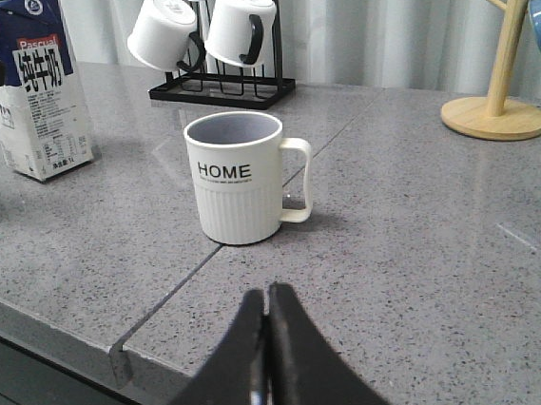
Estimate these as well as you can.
Judging by depth only, is the surface at column 90, row 345 nearer to the viewer than the surface at column 371, row 98? Answer yes or no.
Yes.

How far is the surface at column 540, row 249 away from the surface at column 349, row 292? In inches, please.
6.4 inches.

Does the gap between the lens and the surface at column 349, row 292 exceed 30 inches? Answer yes or no.
No.

I'd like the distance from the camera to the surface at column 527, row 90. In inches, please.
28.2 inches.

